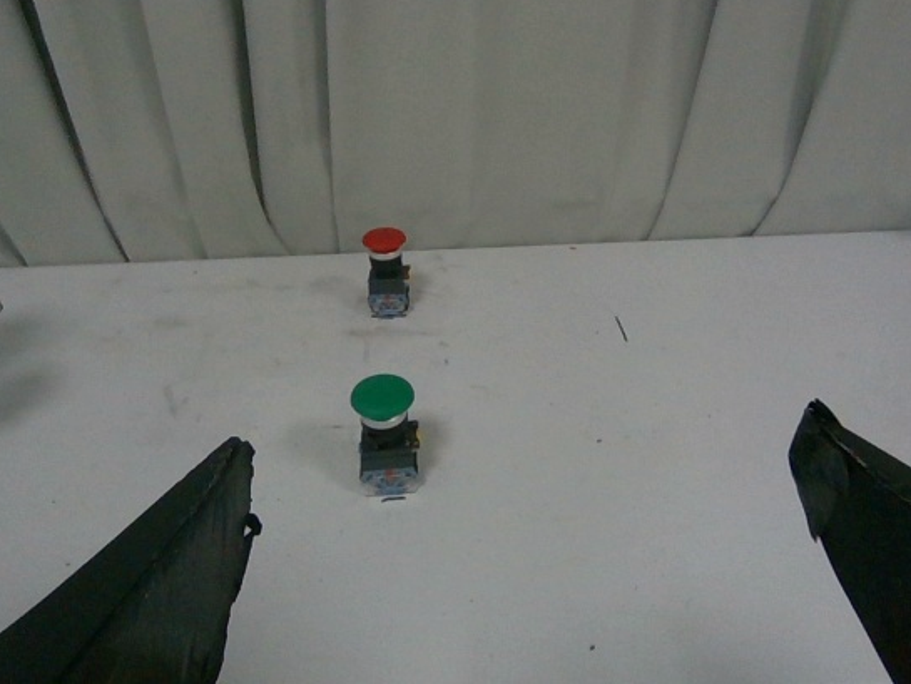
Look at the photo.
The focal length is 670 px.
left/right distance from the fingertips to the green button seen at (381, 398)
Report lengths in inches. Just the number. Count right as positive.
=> -1.8
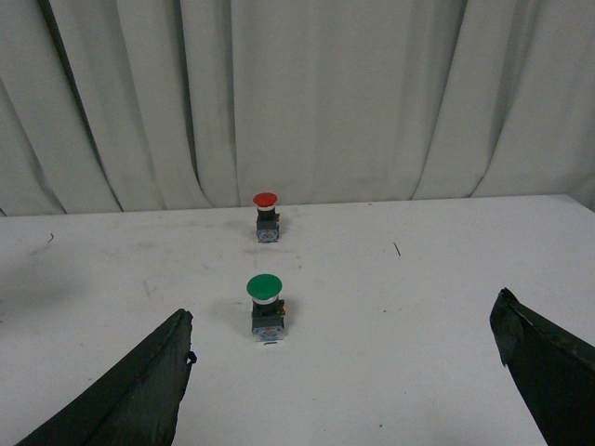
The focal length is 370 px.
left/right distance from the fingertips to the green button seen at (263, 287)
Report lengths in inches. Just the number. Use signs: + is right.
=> -1.8
